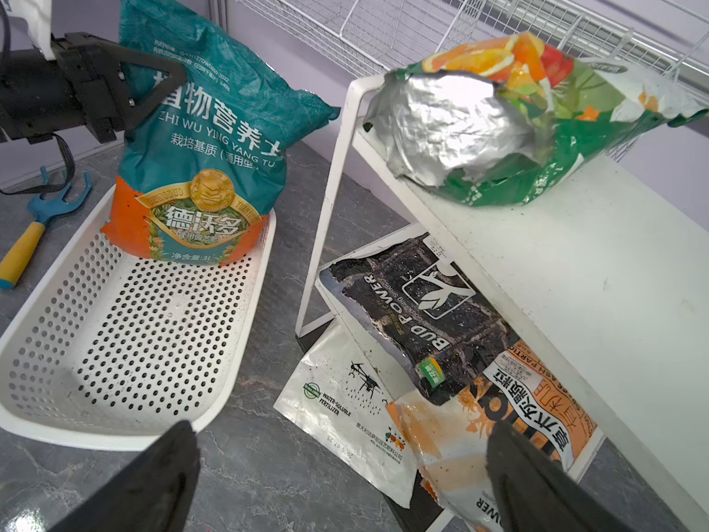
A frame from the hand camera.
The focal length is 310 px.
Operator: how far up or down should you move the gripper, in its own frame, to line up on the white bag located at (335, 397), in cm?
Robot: down by 24.4
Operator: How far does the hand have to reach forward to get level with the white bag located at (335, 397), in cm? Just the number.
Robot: 23.3
